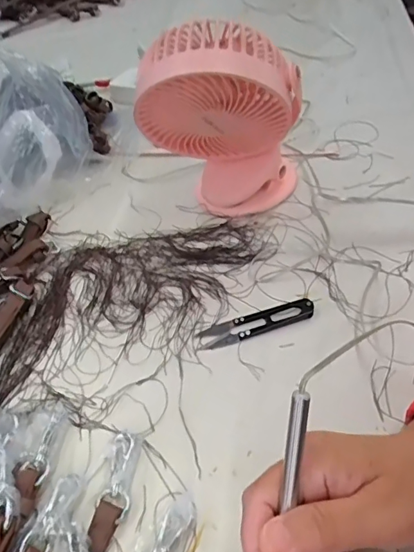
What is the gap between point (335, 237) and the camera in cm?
44.8

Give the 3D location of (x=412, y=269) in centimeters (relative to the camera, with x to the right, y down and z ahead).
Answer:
(18.5, -0.5, 42.0)

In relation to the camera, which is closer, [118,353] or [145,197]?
[118,353]

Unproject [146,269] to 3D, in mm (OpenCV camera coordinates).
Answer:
(-58, -6, 450)

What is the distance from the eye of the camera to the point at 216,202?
0.528 metres

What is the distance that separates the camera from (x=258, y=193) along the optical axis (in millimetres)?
499

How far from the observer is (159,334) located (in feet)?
1.323

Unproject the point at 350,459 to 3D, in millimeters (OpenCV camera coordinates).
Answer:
(72, 92, 235)

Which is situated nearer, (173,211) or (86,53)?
(173,211)

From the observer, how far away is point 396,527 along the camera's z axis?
0.220 m

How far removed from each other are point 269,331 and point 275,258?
0.274 ft

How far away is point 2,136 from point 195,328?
27.2 centimetres

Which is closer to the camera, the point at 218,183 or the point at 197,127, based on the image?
the point at 197,127

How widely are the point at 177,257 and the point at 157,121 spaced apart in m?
0.124

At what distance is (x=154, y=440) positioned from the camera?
13.51 inches

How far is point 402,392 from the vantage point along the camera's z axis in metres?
0.346

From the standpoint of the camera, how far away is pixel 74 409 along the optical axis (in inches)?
14.45

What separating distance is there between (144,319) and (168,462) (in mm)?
127

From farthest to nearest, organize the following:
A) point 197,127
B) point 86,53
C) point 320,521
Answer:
point 86,53 > point 197,127 > point 320,521

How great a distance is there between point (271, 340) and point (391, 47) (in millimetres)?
465

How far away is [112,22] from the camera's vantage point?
0.913 metres

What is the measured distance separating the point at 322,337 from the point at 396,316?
0.068 metres

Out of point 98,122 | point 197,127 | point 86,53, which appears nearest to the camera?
point 197,127
